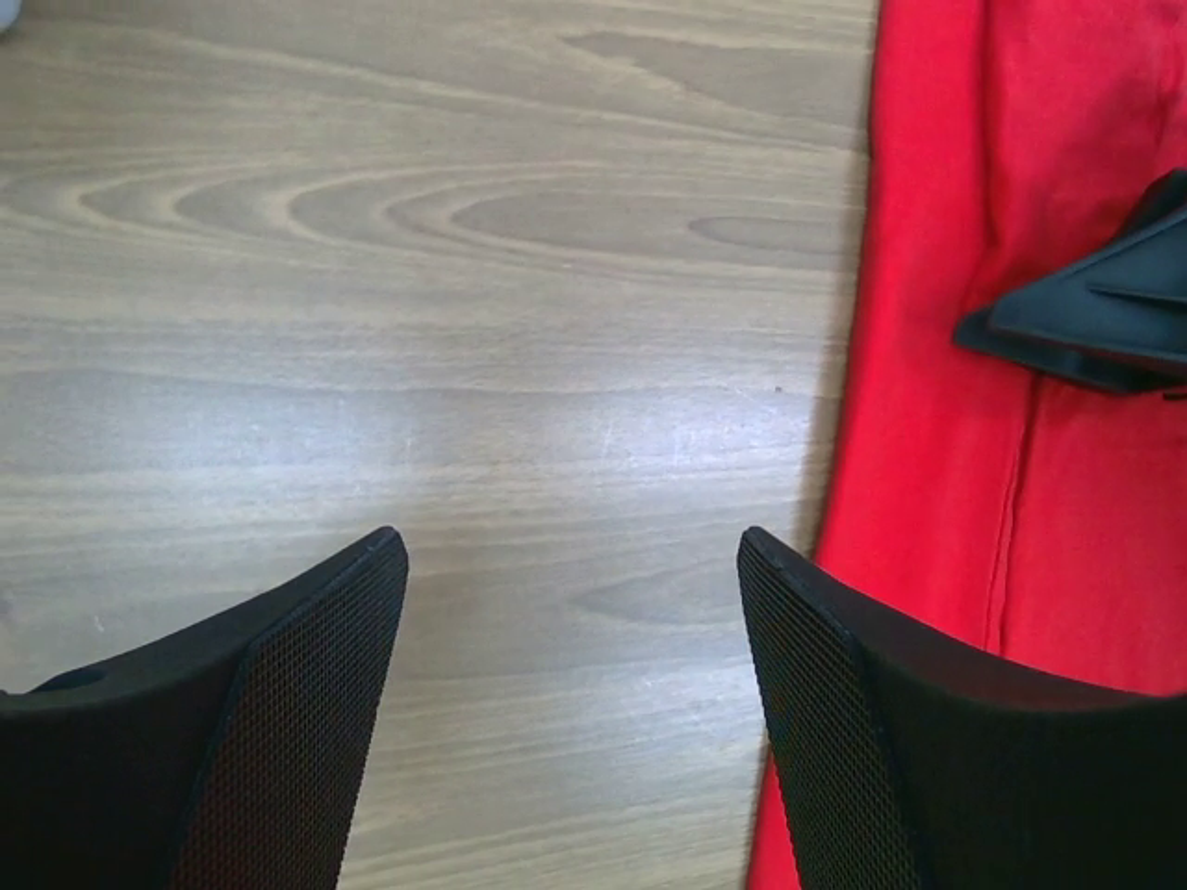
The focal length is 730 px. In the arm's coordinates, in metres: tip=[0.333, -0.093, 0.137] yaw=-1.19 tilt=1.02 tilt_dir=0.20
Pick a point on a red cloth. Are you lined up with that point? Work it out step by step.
Red cloth: at (1008, 501)
Going straight down, the gripper lands at: (487, 543)
Error right in the picture ≈ 0.230 m
Error up in the picture ≈ 0.018 m
Picture right, in the arm's axes = (cos(yaw), sin(yaw)) = (cos(-1.19), sin(-1.19)) = (0.372, -0.928)
Picture up, in the arm's axes = (-sin(yaw), cos(yaw)) = (0.928, 0.372)
Move = error right × picture right + error up × picture up = 0.230 × (0.372, -0.928) + 0.018 × (0.928, 0.372) = (0.102, -0.207) m
Goal = tip + move = (0.333, -0.093) + (0.102, -0.207) = (0.435, -0.300) m
Distance to move = √(0.102² + (-0.207)²) = 0.231 m
Lined up (within 0.02 m)? 0.231 ≥ 0.02, so no
